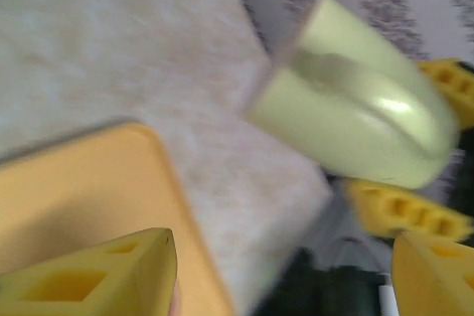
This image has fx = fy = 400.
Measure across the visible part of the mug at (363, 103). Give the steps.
Actual size ≈ 7.3 cm
Edge pixels: (320, 164), (400, 53)
Size in the image = √((400 − 320)² + (164 − 53)²) = 137 px
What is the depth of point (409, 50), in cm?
66.2
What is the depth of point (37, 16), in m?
0.39
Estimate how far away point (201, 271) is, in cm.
44.0
